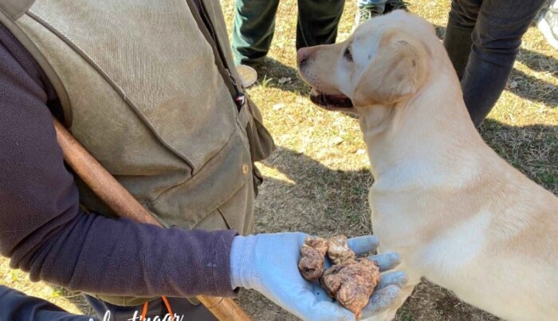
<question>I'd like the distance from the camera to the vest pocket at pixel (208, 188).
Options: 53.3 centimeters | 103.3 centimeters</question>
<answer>103.3 centimeters</answer>
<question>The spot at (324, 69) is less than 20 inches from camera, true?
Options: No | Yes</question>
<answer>No</answer>
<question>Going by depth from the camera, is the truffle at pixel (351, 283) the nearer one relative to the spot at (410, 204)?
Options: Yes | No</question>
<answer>Yes</answer>
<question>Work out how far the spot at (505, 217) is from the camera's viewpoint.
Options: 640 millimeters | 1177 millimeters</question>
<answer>1177 millimeters</answer>
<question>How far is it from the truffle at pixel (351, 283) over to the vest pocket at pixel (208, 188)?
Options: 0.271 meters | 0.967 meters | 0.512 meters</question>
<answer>0.271 meters</answer>
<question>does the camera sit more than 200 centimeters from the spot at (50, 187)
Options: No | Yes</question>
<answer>No</answer>
